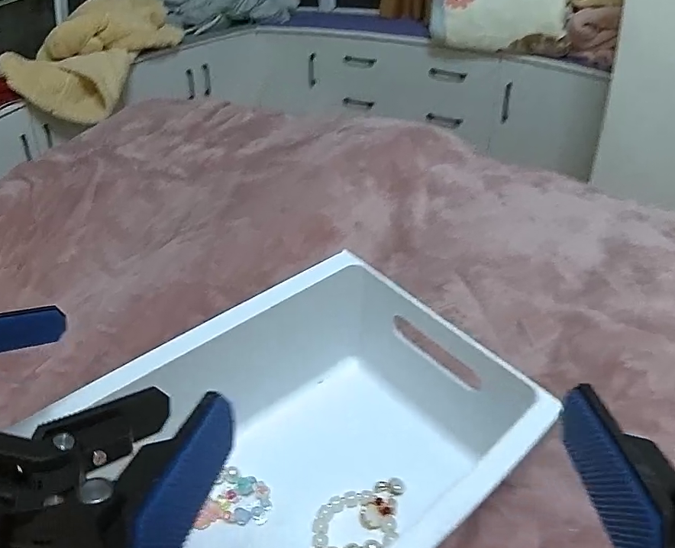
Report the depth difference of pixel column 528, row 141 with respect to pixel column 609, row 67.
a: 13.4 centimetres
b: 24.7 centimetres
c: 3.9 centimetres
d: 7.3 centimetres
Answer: b
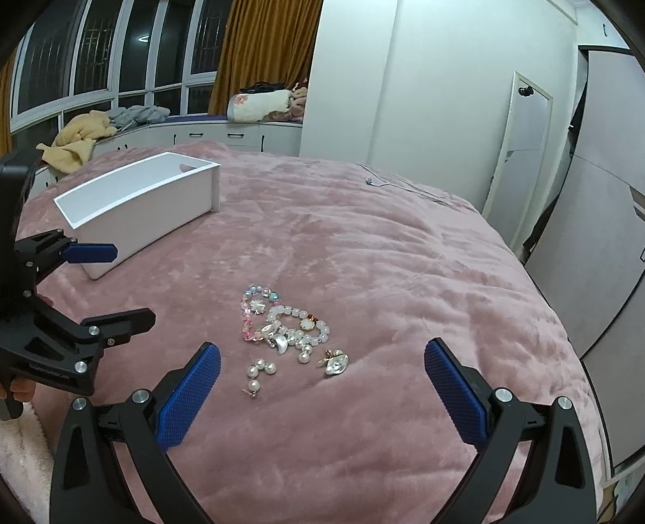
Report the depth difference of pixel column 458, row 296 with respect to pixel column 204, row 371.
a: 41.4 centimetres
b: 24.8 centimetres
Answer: b
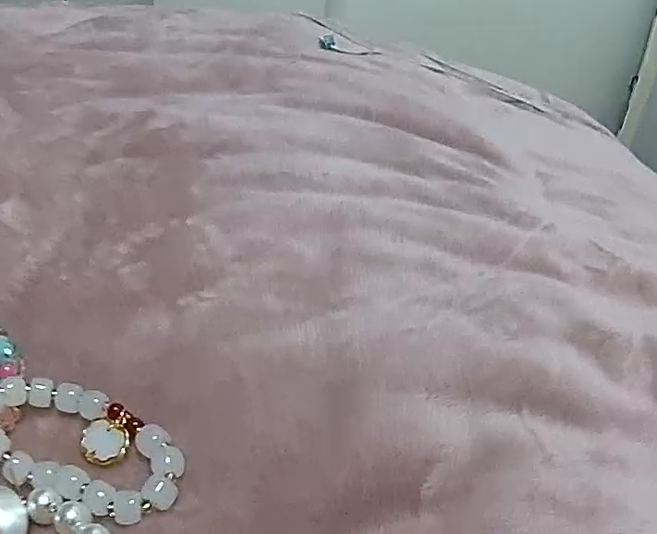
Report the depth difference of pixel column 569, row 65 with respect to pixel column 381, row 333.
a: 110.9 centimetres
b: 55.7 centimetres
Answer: a
